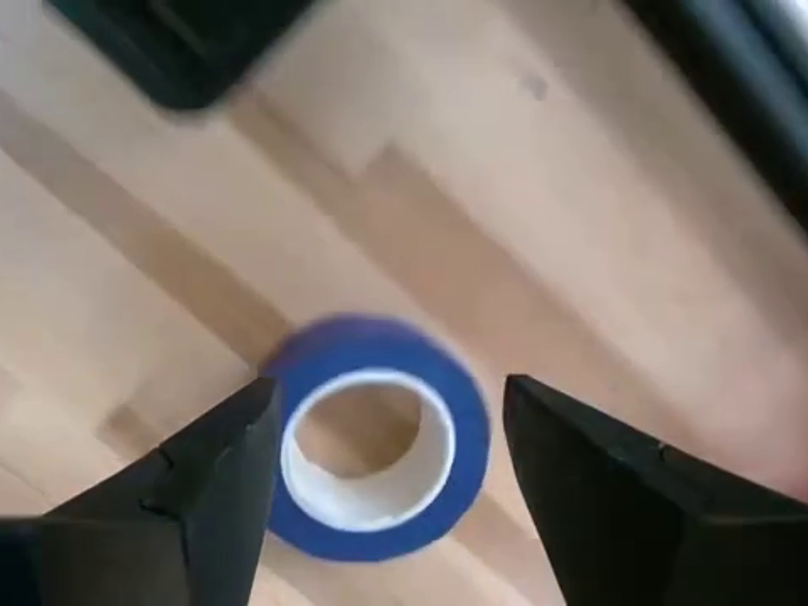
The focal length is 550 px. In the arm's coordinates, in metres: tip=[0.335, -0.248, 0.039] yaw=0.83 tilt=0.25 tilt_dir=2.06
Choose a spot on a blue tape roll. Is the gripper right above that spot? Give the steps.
Blue tape roll: at (379, 441)
Going straight down, the gripper lands at: (388, 375)
Offset right in the picture ≈ 0.002 m
Offset up in the picture ≈ -0.027 m
Picture right, in the arm's axes = (cos(yaw), sin(yaw)) = (cos(0.83), sin(0.83)) = (0.675, 0.738)
Picture up, in the arm's axes = (-sin(yaw), cos(yaw)) = (-0.738, 0.675)
Move = offset right × picture right + offset up × picture up = 0.002 × (0.675, 0.738) + (-0.027) × (-0.738, 0.675) = (0.021, -0.017) m
Goal = tip + move = (0.335, -0.248) + (0.021, -0.017) = (0.356, -0.265) m
Distance to move = √(0.021² + (-0.017)²) = 0.027 m
Lined up (within 0.02 m)? 0.027 ≥ 0.02, so no
